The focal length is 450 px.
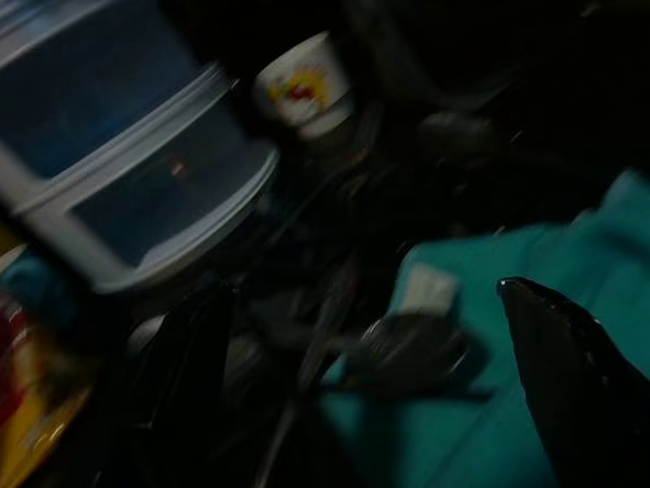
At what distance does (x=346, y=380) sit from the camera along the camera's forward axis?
0.585 feet

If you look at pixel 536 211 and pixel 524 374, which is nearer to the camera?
pixel 524 374

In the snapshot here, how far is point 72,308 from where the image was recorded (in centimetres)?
43.9

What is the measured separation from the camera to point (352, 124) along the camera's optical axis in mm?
475

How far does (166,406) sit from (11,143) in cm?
37.4

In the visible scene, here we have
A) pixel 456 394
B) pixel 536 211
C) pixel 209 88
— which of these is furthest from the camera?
pixel 209 88

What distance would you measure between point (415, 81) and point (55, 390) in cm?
33.5

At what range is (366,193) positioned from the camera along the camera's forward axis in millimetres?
327

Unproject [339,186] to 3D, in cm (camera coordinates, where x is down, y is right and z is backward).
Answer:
(-4.9, 1.3, -36.9)

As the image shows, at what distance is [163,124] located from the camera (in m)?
0.377

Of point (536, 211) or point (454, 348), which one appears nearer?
point (454, 348)

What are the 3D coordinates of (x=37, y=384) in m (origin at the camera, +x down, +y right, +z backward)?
(0.087, -0.178, -0.281)

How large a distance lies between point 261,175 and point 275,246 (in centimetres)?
12.7

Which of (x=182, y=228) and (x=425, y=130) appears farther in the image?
(x=182, y=228)

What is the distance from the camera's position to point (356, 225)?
0.976ft

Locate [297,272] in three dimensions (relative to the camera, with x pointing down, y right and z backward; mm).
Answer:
(18, -17, -289)

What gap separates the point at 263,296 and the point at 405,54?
0.212 m

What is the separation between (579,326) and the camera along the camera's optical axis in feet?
0.256

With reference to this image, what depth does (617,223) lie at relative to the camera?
13.9 cm

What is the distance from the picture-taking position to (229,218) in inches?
16.44

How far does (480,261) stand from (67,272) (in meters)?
0.409

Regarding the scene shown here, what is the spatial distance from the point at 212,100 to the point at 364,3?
0.162 metres

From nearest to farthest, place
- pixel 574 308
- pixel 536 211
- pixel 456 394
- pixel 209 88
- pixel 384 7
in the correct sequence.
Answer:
pixel 574 308, pixel 456 394, pixel 536 211, pixel 384 7, pixel 209 88
